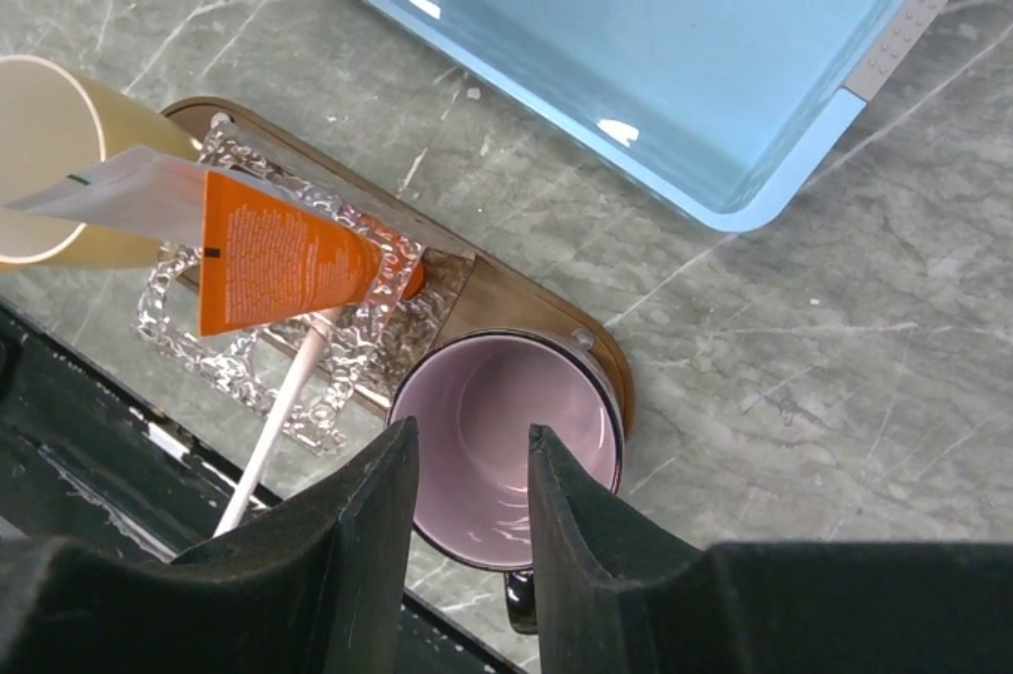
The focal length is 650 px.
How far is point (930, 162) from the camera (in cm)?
29.7
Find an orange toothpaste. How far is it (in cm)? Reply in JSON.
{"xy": [287, 263], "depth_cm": 21.0}
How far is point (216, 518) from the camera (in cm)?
39.3
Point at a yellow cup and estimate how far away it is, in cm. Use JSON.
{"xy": [34, 122], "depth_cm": 27.7}
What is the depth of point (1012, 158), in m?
0.29
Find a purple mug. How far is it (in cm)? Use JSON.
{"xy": [502, 379], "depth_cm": 30.8}
